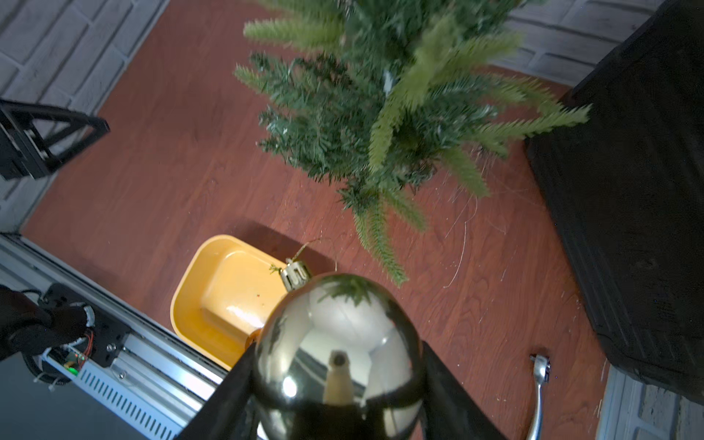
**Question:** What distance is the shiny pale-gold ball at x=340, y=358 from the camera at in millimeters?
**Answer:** 66 mm

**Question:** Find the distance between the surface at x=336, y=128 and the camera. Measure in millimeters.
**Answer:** 208 mm

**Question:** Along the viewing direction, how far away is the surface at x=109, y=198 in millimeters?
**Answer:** 517 mm

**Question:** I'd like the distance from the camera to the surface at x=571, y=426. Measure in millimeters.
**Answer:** 360 mm

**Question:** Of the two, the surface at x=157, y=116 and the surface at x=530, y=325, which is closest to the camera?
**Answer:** the surface at x=530, y=325

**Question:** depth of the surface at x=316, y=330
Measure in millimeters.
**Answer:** 69 mm

